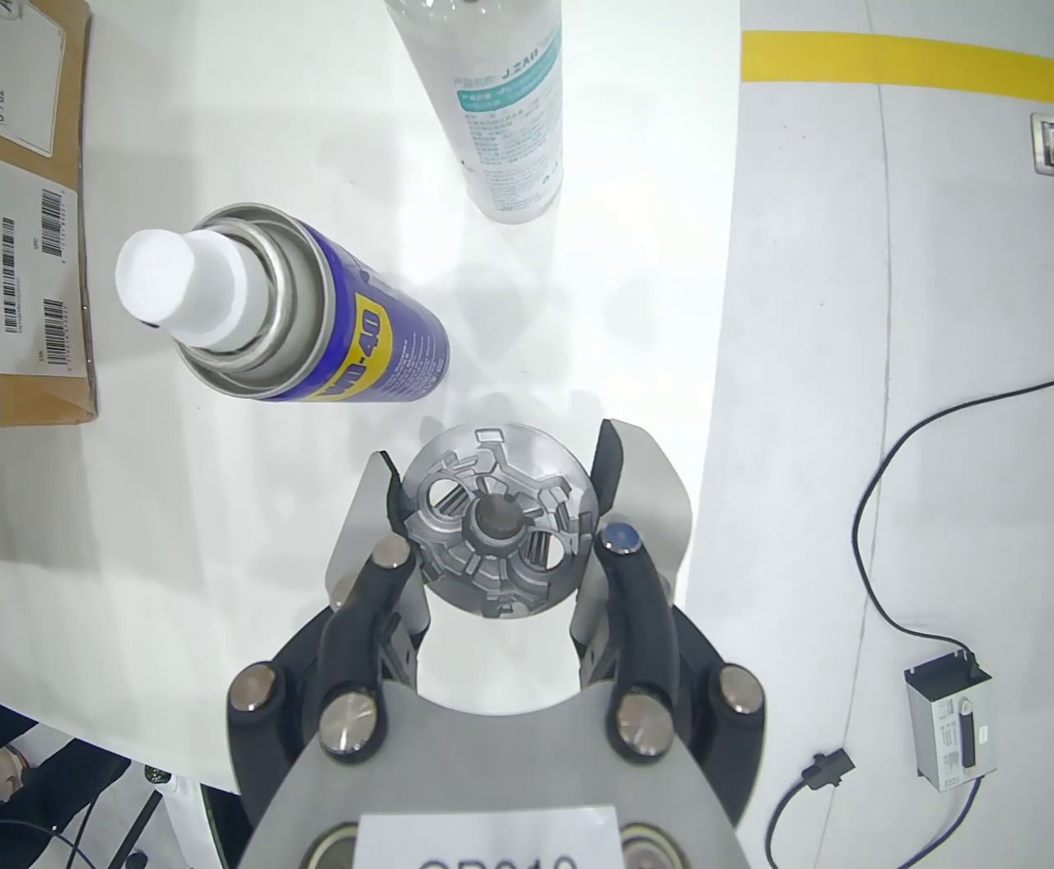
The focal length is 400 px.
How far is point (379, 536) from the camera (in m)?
0.09
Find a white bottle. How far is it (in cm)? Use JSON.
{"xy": [505, 125], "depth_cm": 10.3}
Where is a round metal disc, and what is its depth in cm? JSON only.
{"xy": [498, 532], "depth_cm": 10.3}
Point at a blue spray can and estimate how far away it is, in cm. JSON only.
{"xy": [330, 330], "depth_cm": 9.1}
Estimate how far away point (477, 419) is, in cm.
18.2
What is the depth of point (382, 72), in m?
0.17
